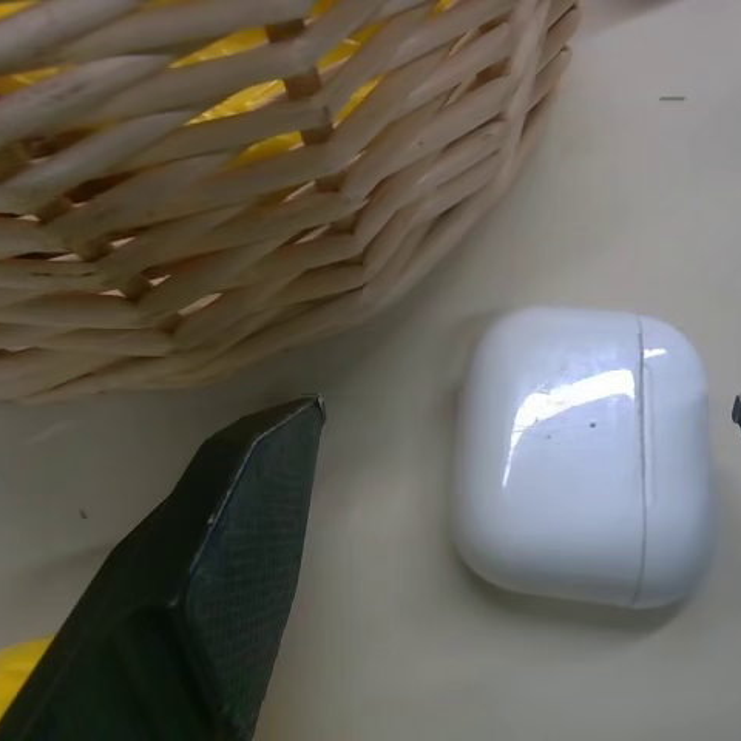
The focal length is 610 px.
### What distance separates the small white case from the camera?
Approx. 99 millimeters.

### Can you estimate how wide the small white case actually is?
Approx. 43 millimeters.

